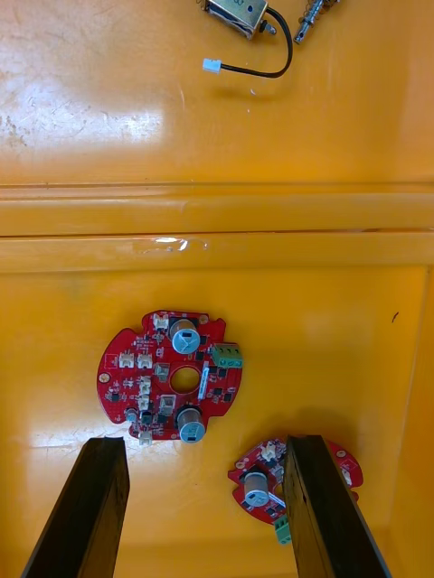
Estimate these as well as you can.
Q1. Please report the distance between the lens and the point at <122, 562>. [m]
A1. 0.272 meters.

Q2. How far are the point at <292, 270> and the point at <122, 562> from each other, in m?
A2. 0.260 meters.

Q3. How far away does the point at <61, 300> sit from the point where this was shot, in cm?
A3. 21.7 centimeters.

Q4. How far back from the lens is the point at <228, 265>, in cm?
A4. 15.3 centimeters.

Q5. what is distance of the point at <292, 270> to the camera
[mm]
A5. 220 millimeters.

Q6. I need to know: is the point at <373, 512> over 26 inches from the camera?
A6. No.

